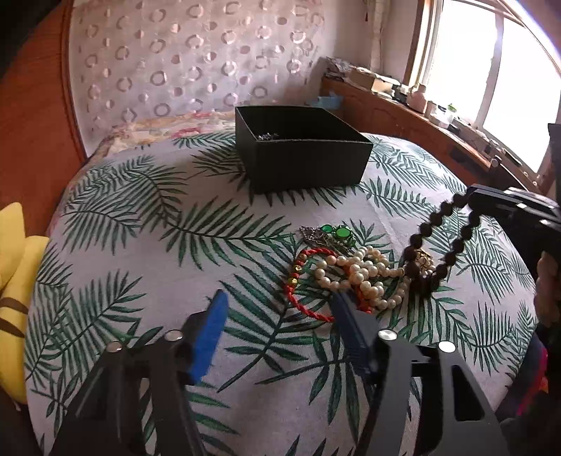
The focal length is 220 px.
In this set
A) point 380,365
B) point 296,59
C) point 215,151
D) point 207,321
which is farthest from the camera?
point 296,59

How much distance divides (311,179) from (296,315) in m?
0.138

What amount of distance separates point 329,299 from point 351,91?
6.596ft

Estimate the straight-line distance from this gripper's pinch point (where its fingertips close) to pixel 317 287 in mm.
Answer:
33

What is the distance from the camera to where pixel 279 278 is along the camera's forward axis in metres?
0.151

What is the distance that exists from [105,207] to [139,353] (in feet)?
0.656

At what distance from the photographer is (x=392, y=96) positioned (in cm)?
133.8

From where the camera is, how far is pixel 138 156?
0.825 feet

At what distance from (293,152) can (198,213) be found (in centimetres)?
10.2

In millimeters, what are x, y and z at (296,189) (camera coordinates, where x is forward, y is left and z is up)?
(221, -18, 52)

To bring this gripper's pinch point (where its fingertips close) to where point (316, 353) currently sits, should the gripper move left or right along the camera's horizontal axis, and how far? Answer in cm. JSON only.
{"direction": "right", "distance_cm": 2.2}

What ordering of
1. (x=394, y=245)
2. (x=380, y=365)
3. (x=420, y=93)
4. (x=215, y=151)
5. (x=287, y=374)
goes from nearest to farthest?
(x=380, y=365)
(x=287, y=374)
(x=394, y=245)
(x=215, y=151)
(x=420, y=93)

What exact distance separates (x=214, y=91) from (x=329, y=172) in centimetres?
198.2

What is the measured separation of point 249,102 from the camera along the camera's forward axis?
1784 millimetres

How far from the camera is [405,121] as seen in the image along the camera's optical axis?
3.788 feet

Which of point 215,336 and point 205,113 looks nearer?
point 215,336

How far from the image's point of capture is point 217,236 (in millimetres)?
170

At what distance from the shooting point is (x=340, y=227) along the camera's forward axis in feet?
0.590

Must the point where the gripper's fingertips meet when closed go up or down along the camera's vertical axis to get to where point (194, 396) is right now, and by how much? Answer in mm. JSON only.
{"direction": "down", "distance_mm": 55}

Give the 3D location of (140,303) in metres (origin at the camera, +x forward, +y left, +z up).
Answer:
(0.123, 0.098, -0.045)

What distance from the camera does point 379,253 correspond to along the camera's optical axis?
0.166 metres

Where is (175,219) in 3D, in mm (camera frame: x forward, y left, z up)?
(178, 94, 17)

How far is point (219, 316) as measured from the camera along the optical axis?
0.100 metres

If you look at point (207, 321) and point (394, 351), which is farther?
point (207, 321)

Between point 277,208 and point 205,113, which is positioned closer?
point 277,208

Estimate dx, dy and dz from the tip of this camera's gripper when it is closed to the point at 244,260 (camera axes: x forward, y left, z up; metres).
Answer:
(0.027, 0.026, 0.019)

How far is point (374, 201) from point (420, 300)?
123 mm
